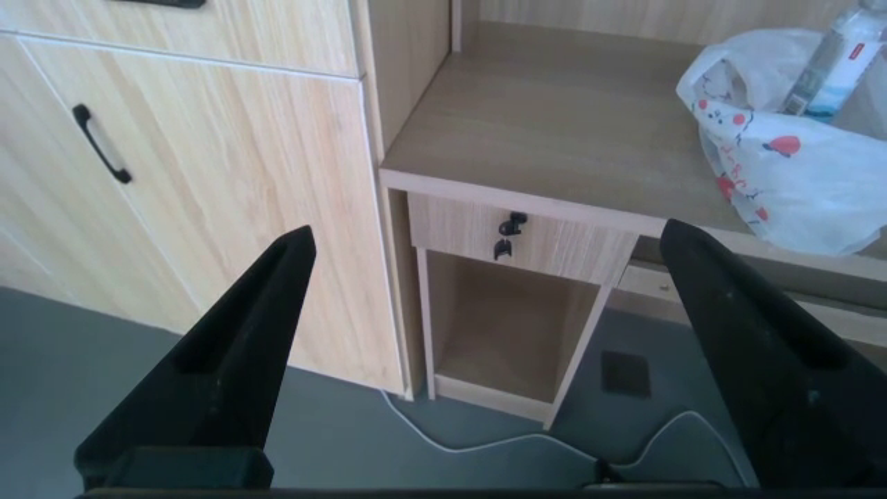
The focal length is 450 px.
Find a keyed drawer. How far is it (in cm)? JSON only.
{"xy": [574, 250], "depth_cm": 54.6}
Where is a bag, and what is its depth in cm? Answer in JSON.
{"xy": [798, 168], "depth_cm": 42.0}
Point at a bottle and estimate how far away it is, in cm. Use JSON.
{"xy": [851, 46], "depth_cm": 44.6}
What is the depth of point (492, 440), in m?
0.936
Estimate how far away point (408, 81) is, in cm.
54.8
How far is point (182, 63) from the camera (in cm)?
47.3
